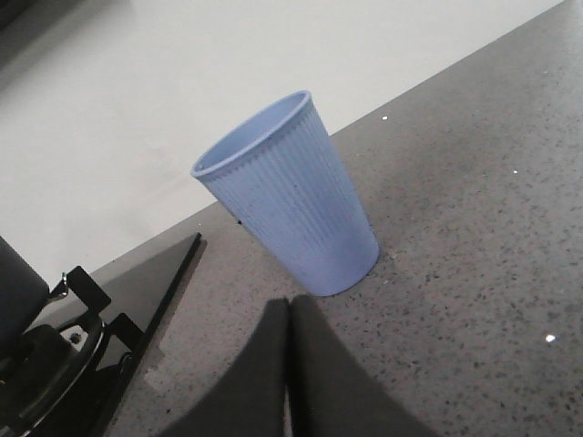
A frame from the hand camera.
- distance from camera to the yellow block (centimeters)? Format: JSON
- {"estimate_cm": null}
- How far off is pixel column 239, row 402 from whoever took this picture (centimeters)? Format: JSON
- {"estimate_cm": 6.9}
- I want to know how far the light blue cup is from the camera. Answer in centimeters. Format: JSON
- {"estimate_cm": 23.0}
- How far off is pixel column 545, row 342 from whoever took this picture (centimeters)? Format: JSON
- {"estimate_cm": 16.7}
